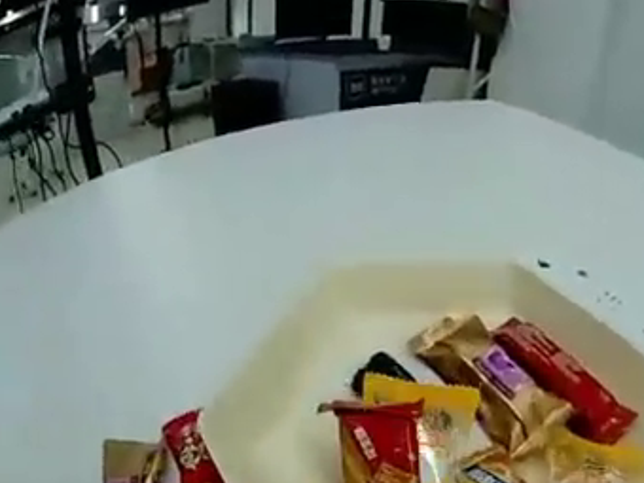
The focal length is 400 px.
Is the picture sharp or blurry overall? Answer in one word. Blurry
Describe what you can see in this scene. A pale, many-sided tray holding wrapped snacks in red, gold, yellow and black sits on a white table. A couple more wrapped pieces lie on the table just outside the tray. Behind the table is a cluttered room with dark equipment, hanging cables and a plain pale wall.
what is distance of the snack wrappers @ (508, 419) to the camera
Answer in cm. about 14.6 centimeters
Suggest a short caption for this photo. Wrapped snacks in a cream tray
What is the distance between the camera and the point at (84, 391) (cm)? about 19.6 centimeters
